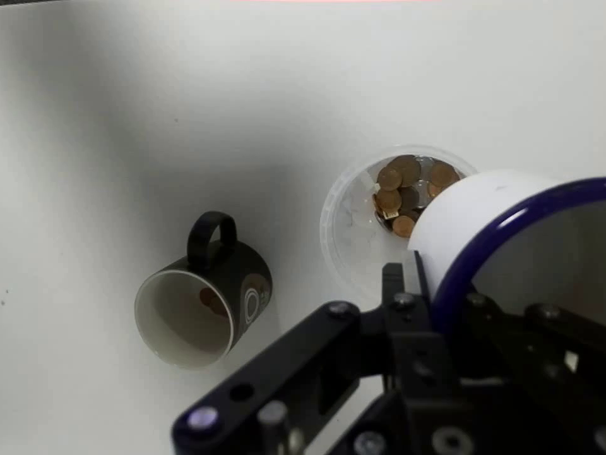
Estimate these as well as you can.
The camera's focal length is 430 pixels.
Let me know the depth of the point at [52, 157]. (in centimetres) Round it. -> 46 centimetres, roughly.
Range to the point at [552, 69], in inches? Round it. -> Depth: 12 inches.
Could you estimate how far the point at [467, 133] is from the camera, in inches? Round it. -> The depth is 13 inches.
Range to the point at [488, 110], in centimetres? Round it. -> The camera is 33 centimetres from the point at [488, 110].
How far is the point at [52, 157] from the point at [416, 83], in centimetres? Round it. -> It comes to 37 centimetres.
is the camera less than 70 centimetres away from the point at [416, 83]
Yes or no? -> yes
